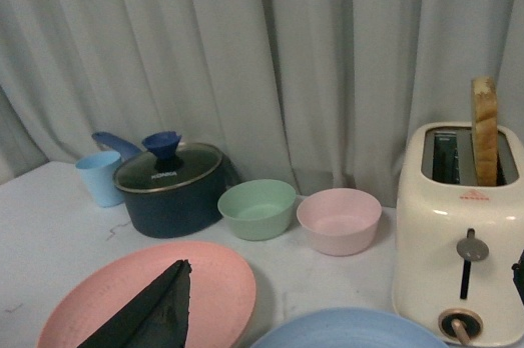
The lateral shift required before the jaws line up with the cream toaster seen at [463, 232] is 12 centimetres to the right.
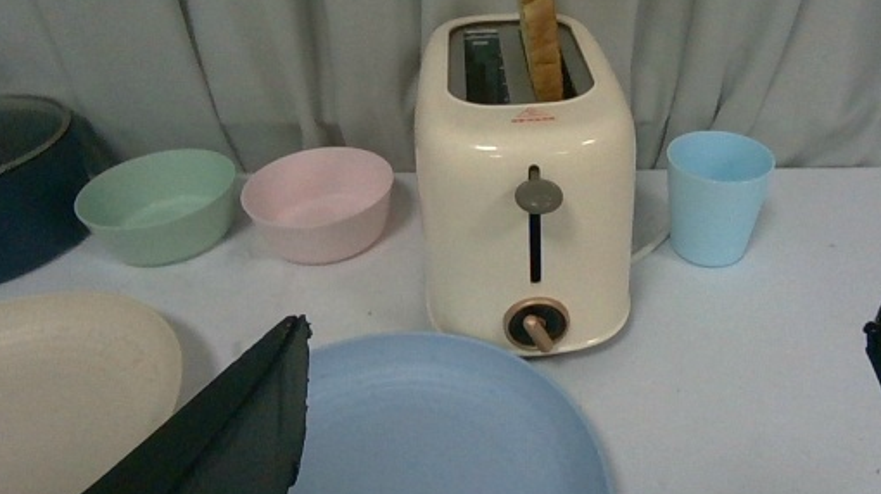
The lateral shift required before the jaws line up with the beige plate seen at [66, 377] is 29 centimetres to the left.
